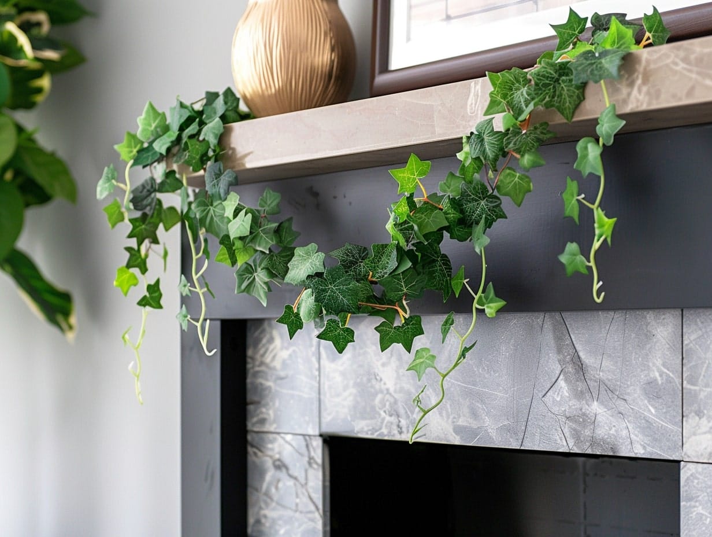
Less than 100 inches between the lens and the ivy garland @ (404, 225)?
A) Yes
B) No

A

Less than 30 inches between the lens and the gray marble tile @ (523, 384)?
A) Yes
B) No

B

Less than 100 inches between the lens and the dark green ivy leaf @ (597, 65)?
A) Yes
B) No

A

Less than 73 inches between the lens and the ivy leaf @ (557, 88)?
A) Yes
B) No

A

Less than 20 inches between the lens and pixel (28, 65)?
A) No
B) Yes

A

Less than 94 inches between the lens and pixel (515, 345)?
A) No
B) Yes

B

